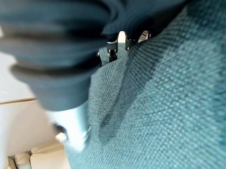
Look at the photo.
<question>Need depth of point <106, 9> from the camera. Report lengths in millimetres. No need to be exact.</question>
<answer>56 millimetres</answer>
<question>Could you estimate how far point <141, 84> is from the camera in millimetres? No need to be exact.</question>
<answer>83 millimetres</answer>
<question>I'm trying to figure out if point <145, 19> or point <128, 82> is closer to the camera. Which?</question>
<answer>point <145, 19></answer>
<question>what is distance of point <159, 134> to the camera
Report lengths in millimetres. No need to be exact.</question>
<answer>70 millimetres</answer>
